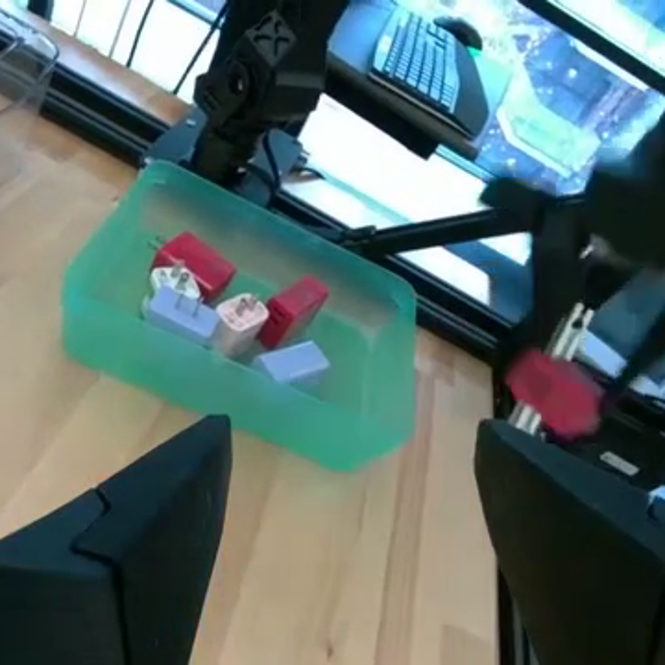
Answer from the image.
Is the green tray @ (340, 422) within 20 cm of the gripper fingertips along a straight line?

no

Would the lilac-blue block @ (296, 366) need to travel left to come in line with the gripper, which stays still?

no

